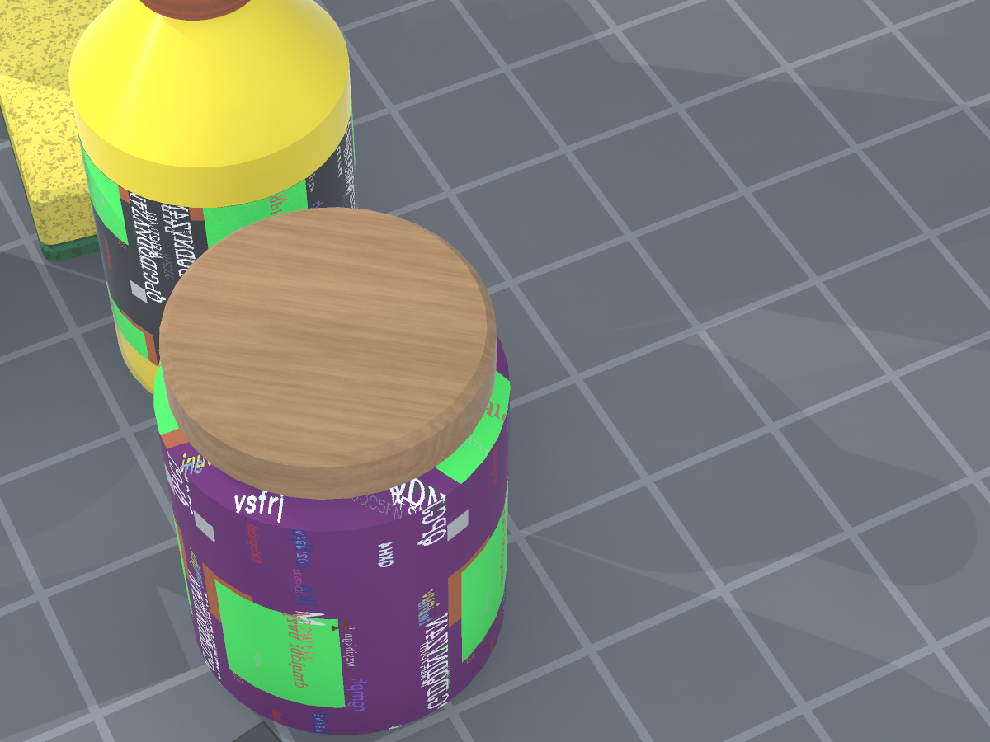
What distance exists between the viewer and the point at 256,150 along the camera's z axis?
1.701 ft

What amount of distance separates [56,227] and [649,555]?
18.4 centimetres

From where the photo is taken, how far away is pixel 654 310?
0.615m

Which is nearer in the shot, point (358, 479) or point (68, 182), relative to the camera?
point (358, 479)

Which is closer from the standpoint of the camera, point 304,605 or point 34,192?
point 304,605

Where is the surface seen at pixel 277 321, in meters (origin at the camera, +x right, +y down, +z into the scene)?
(-0.045, -0.010, 0.469)

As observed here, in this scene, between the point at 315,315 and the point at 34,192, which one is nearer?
the point at 315,315

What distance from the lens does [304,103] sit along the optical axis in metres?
0.523

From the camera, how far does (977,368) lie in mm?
603

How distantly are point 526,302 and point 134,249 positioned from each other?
4.65 inches

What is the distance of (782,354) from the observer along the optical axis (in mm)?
606

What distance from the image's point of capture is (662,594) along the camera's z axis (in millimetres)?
558

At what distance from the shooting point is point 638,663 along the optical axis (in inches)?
21.48

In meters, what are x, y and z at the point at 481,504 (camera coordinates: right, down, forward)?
(-0.003, 0.029, 0.484)

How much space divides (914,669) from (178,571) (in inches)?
7.13

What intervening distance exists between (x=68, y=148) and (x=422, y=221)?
9.9cm

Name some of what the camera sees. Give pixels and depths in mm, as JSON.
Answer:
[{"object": "jar", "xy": [337, 467], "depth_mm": 449}]

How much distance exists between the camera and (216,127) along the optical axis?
1.689ft
